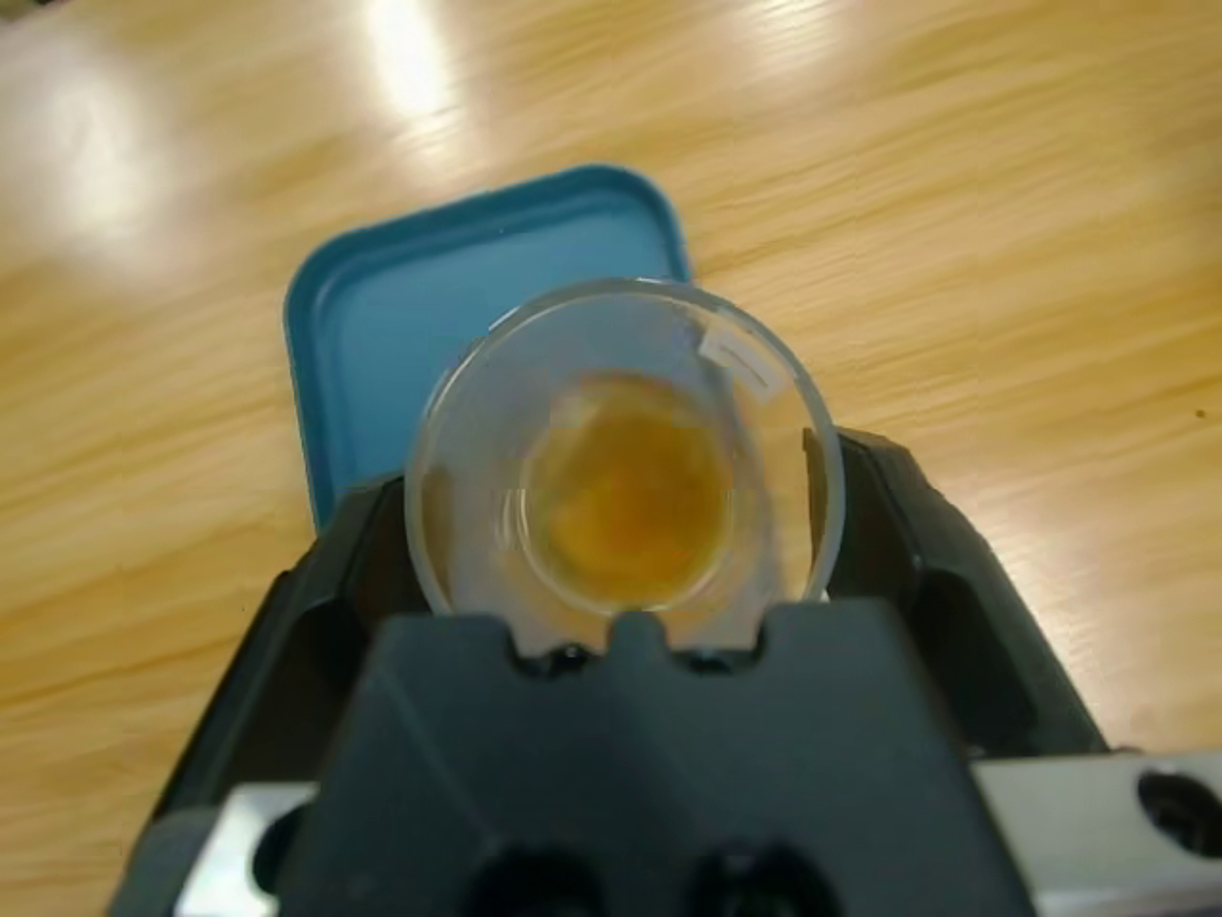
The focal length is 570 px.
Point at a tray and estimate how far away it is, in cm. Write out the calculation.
Pixel: (388, 304)
Edge pixels: (296, 403), (637, 173)
Span in the image = √((637 − 296)² + (403 − 173)²) = 411 px
Physical span ≈ 17.8 cm
Depth = focal length × physical span / span in the image = 570 × 17.8 / 411 = 24.7 cm
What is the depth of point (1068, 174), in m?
0.225
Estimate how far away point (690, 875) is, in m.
0.039
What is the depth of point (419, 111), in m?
0.265
